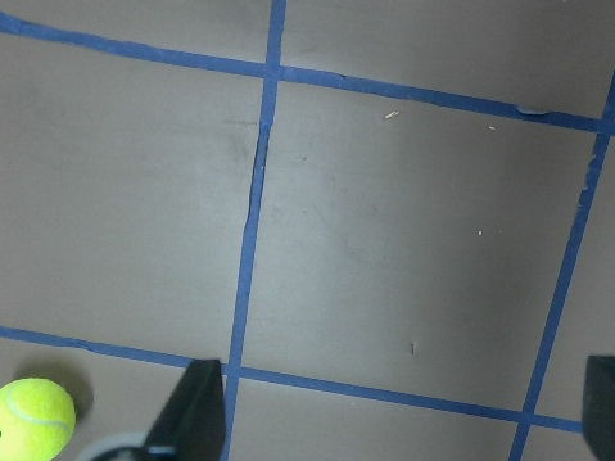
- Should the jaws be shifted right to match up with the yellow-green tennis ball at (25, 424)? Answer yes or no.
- No.
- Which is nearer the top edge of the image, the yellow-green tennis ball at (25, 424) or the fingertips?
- The fingertips.
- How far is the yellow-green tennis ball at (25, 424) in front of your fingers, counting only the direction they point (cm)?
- 24.4 centimeters.
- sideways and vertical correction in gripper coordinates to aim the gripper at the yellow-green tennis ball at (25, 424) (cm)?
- Left: 26.1 centimeters / down: 16.2 centimeters.
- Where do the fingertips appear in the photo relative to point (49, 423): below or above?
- Above.
